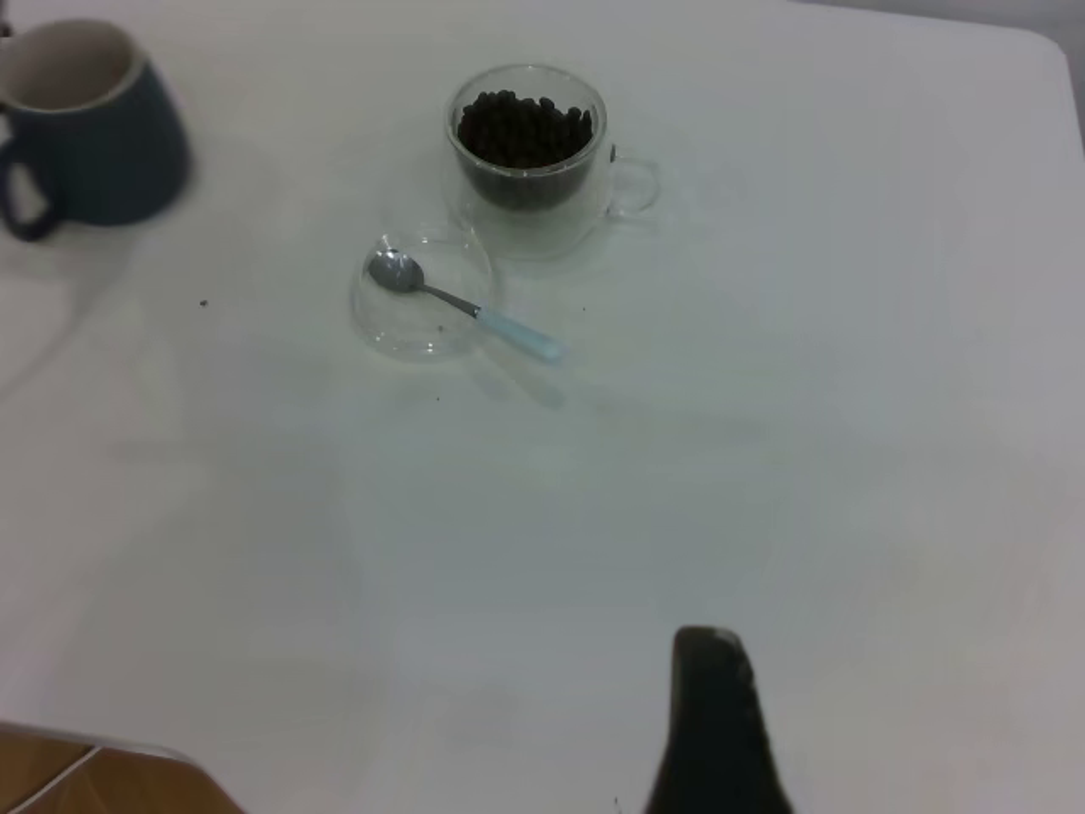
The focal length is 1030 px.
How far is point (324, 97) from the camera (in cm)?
67.0
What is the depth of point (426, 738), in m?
0.455
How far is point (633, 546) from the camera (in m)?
0.505
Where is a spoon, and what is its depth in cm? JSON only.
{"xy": [397, 272], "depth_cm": 58.8}
